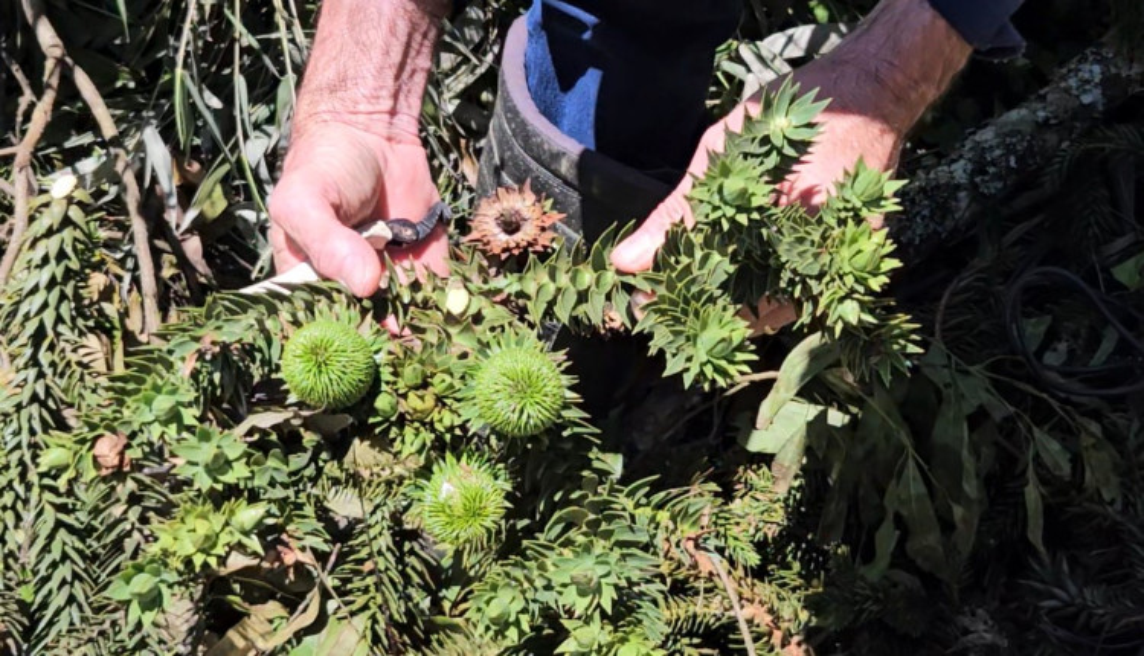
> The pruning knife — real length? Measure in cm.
14.4 centimeters
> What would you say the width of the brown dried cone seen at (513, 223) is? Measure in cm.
5.4 centimeters
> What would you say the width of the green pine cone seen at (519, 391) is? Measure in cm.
4.8 centimeters
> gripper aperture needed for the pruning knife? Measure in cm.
1.8 centimeters
